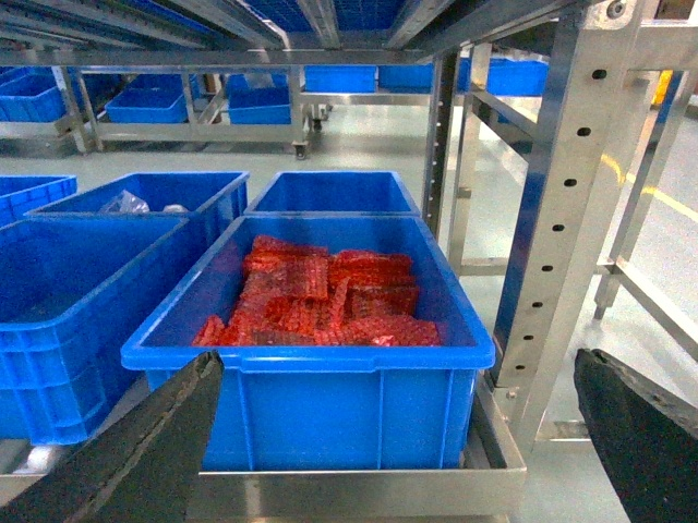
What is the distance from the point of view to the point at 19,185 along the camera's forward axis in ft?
4.125

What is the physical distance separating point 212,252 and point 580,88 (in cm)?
50.4

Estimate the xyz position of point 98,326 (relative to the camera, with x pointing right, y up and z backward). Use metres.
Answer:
(-0.310, -0.067, -0.523)

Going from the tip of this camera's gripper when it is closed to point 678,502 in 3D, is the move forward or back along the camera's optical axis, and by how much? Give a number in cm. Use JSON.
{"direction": "back", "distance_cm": 2.7}

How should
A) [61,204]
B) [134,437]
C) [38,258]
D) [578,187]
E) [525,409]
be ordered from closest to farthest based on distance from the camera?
[134,437] < [578,187] < [525,409] < [38,258] < [61,204]

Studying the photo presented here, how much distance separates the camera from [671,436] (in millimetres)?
75

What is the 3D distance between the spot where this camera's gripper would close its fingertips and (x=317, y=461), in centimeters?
41.0

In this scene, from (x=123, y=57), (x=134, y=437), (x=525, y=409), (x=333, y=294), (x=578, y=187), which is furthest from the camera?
(x=123, y=57)

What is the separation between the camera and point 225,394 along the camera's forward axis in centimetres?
42.1

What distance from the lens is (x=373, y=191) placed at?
1.286 m

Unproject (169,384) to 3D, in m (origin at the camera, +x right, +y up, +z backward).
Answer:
(-0.036, -0.022, -0.083)

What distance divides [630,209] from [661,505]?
1.349 meters

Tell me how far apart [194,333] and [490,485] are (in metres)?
0.387

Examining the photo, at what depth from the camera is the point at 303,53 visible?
106.0 centimetres

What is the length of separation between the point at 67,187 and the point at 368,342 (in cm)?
111.8

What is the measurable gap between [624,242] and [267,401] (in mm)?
1195

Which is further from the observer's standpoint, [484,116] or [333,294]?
[484,116]

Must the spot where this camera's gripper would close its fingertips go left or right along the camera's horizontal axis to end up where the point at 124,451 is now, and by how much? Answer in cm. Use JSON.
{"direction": "left", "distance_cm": 4.4}

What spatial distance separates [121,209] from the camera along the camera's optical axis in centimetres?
103.1

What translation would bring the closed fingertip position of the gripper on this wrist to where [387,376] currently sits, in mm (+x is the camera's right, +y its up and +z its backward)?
(21, -78, -314)

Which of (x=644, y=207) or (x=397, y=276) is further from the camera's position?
(x=644, y=207)

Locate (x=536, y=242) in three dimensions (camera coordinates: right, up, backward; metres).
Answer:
(0.191, 0.031, -0.465)

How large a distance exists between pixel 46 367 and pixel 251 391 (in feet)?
0.791

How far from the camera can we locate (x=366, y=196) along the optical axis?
1.290 meters

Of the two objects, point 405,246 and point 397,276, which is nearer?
point 397,276

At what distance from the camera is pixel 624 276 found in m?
1.175

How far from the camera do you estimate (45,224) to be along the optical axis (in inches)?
32.71
